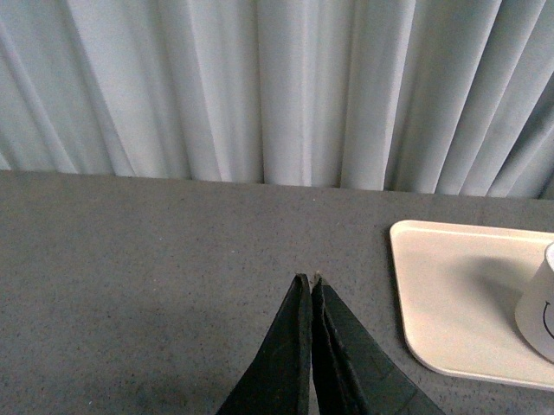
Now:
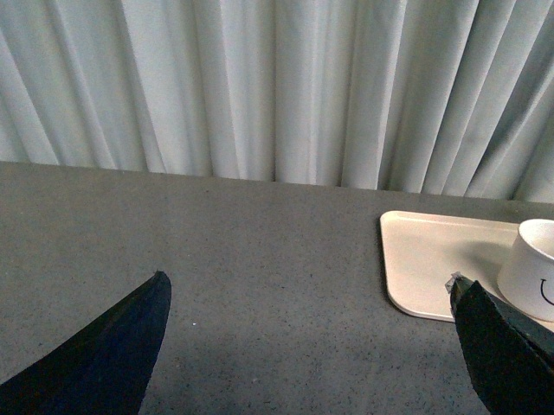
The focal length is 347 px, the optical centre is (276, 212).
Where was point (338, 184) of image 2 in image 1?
[337, 183]
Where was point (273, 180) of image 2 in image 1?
[261, 180]
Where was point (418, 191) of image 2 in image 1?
[432, 191]
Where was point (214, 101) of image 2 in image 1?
[184, 92]
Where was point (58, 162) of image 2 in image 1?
[9, 167]
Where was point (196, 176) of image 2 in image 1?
[170, 180]
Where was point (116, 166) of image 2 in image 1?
[77, 169]
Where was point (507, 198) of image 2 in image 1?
[536, 196]
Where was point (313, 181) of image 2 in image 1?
[308, 180]
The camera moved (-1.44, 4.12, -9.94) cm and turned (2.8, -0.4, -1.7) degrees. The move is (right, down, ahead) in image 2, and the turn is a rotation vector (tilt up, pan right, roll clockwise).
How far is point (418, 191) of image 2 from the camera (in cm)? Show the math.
Same point in image 1: (432, 191)
Lens distortion: small
Without the rotation = (432, 191) rotated by (-2.8, 0.4, 1.7) degrees = (435, 213)
Parallax in y = 213 − 191 = 22 px
Pixels from centre = 213 − 212 = 1 px
Depth = (focal length × move down − pixels from centre × move ahead) / parallax = (347 × 4.12 − 1 × (-9.94)) / 22 = (1429.64 − (-9.94)) / 22 = 1439.58 / 22 = 65.4 cm
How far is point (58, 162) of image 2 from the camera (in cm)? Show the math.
Same point in image 1: (9, 167)
Lens distortion: small
Without the rotation = (9, 167) rotated by (-2.8, 0.4, 1.7) degrees = (16, 177)
Parallax in x = 16 − 58 = -42 px
Pixels from centre = 16 − 276 = -260 px
Depth = (focal length × move right − pixels from centre × move ahead) / parallax = (347 × (-1.44) − (-260) × (-9.94)) / (-42) = (-499.68 − 2584.4) / (-42) = -3084.08 / (-42) = 73.4 cm
